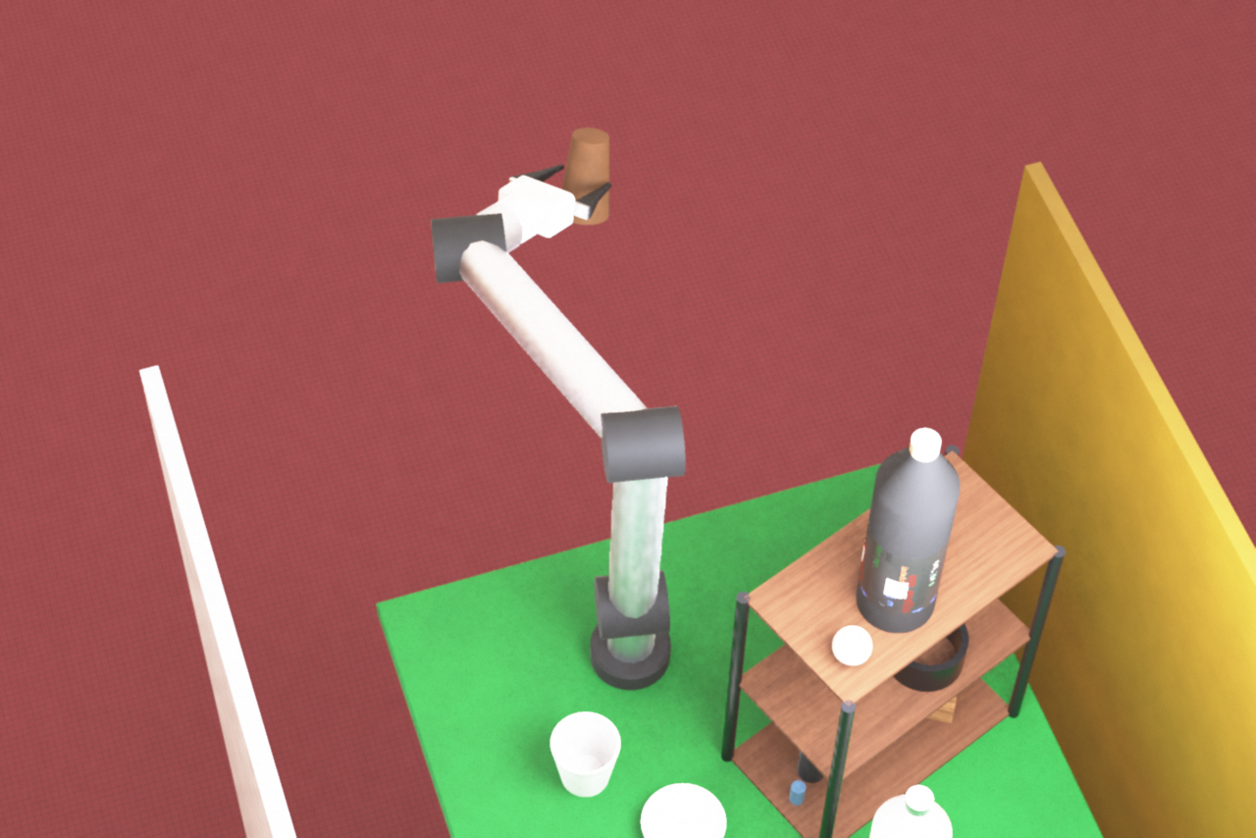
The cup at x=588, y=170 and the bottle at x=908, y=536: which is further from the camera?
the cup
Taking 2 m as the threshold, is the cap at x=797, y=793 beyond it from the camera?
yes
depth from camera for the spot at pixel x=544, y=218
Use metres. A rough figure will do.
roughly 3.2 m
